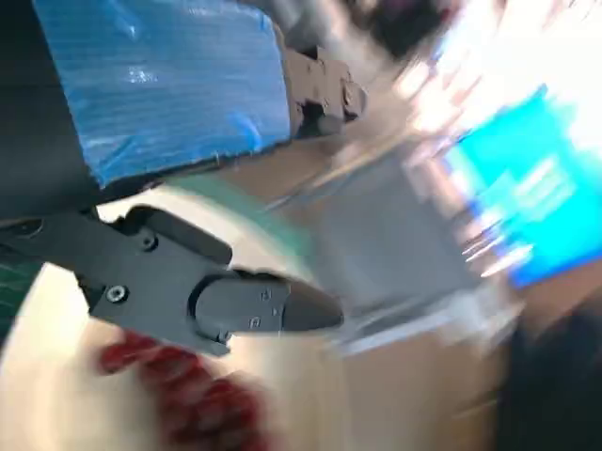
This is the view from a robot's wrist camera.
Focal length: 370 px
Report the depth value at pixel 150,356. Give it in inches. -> 9.9
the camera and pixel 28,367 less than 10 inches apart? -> yes
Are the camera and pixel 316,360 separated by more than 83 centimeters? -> no
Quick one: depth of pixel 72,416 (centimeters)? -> 20.2
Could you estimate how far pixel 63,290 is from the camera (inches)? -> 9.0
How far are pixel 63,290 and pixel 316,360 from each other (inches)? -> 9.3
